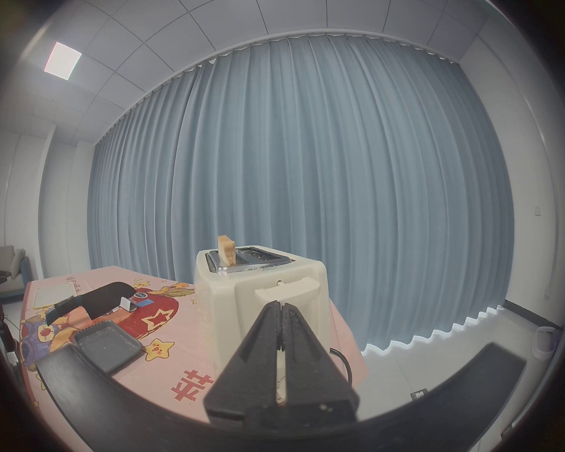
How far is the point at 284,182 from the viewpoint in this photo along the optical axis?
36.97 inches

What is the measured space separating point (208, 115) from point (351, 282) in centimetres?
166.9

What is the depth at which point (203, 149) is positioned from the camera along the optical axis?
3.395 ft

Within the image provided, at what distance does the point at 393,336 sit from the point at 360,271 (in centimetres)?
62.3

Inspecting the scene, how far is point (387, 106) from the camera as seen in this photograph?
75.1 centimetres

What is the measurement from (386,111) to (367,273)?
1083mm

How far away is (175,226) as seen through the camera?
1039 mm

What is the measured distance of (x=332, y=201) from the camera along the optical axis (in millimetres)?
885

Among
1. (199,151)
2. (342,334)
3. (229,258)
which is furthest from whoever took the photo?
(199,151)

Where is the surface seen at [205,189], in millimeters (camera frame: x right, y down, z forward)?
(-569, -267, 1053)

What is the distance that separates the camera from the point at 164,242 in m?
1.092

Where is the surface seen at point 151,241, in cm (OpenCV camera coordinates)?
(-120.6, 14.5, 114.8)

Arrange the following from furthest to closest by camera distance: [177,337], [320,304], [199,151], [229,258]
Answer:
[199,151]
[177,337]
[229,258]
[320,304]

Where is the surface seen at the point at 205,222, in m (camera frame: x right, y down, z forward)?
(-0.566, -0.023, 1.054)

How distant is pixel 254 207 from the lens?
0.956m

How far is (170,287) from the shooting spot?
438 millimetres

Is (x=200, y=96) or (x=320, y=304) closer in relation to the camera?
(x=320, y=304)

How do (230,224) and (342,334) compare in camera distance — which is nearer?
(342,334)

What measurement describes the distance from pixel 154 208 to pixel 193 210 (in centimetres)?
47.1

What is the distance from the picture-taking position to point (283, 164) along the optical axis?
37.00 inches

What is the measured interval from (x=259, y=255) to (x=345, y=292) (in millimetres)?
886

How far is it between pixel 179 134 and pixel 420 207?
1951 millimetres
